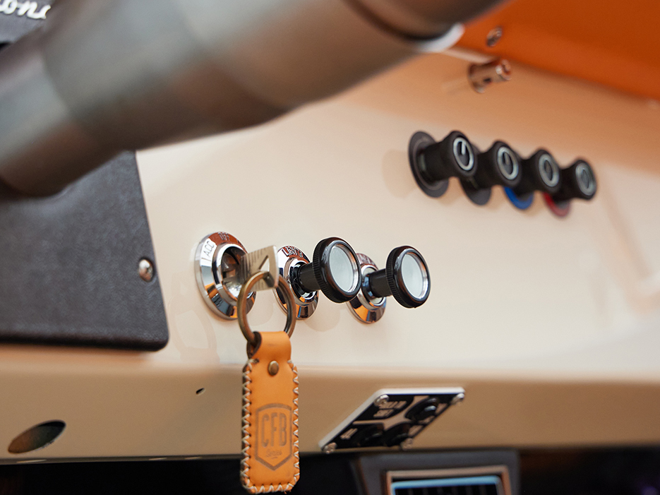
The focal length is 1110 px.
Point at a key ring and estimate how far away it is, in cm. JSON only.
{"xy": [243, 309], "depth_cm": 52.5}
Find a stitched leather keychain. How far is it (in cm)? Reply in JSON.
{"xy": [270, 400], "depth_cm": 52.4}
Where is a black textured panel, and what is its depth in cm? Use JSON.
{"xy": [13, 245], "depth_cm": 47.4}
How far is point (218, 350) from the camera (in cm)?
55.2
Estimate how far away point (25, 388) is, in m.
0.49
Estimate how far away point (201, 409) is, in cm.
55.8
